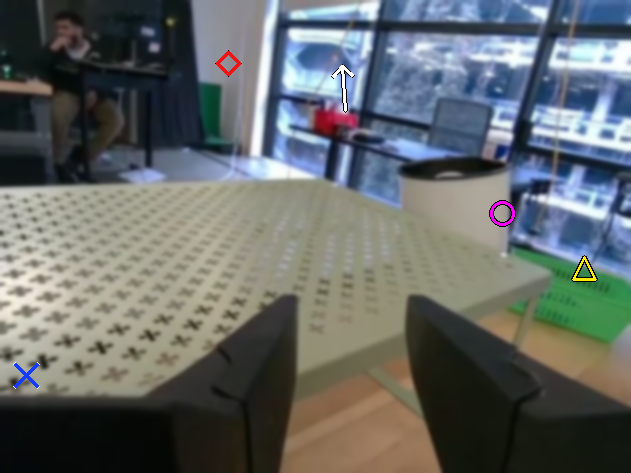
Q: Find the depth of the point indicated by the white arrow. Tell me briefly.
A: Roughly 4.20 m from the viewpoint.
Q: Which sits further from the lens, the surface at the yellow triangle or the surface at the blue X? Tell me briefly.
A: The surface at the yellow triangle, I'd say.
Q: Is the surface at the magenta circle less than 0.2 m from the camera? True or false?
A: False.
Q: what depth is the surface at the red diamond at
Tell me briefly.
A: Maybe 5.06 m.
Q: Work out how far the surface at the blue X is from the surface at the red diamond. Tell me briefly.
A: It comes to 5.45 m.
